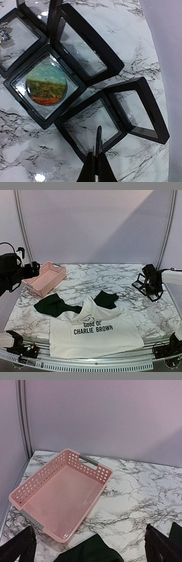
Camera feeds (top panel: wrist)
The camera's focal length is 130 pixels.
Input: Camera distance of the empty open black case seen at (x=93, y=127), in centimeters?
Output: About 15.5 cm.
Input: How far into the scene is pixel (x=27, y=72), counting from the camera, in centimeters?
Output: That's 13.1 cm.
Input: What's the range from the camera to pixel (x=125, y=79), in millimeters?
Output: 178 mm.
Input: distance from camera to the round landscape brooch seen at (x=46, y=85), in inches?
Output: 5.0 in or so.
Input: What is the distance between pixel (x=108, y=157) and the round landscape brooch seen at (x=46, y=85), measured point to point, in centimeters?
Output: Looks like 12.4 cm.
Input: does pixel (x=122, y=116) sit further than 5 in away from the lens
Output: yes
